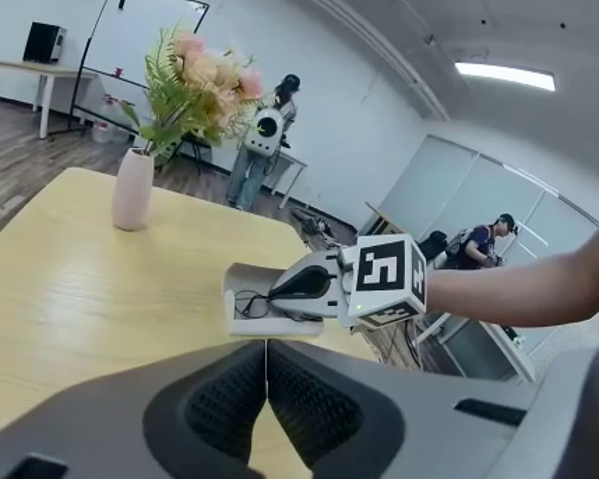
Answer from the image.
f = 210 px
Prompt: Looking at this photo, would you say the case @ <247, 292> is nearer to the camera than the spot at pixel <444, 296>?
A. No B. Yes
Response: A

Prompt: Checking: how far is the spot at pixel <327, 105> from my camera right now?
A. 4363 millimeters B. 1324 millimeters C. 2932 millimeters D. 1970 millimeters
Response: C

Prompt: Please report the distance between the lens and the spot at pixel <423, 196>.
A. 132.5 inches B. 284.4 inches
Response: A

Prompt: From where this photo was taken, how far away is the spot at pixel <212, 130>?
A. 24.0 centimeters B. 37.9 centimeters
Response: A

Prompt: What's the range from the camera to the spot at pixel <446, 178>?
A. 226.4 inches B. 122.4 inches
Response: B

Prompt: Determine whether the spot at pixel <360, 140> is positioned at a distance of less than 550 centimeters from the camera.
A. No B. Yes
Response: B

